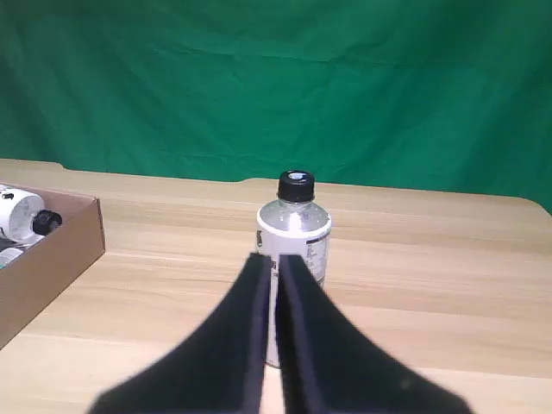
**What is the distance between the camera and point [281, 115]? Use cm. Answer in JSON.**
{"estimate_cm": 99.5}

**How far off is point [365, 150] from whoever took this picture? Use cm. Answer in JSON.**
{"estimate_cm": 100.6}

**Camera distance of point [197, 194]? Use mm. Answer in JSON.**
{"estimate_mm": 731}

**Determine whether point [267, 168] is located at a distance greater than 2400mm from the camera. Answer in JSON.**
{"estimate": false}

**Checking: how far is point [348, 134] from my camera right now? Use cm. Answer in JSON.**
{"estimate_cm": 99.6}

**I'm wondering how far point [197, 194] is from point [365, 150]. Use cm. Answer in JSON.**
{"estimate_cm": 45.6}

